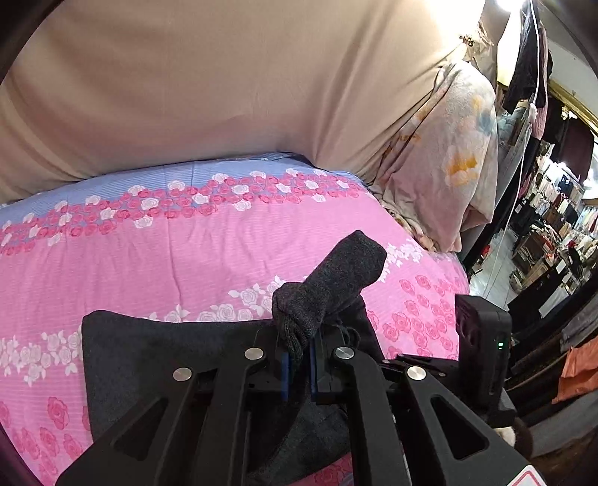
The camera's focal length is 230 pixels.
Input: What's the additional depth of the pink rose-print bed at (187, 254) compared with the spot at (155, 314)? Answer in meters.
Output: Around 0.081 metres.
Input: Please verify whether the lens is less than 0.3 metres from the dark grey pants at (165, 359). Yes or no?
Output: Yes.
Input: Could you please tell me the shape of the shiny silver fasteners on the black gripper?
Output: Round, like small discs.
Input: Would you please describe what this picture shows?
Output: A black gripper is holding a dark grey piece of fabric over a pink rose-patterned sheet, with beige fabric behind it and a cluttered area with hanging clothes to the right.
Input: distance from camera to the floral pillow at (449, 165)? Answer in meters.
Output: Around 0.487 metres.
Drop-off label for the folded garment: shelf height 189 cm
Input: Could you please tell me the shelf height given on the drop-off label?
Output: The shelf height given is 189 cm.
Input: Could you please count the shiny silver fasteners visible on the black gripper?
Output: There are four shiny silver fasteners on the gripper.
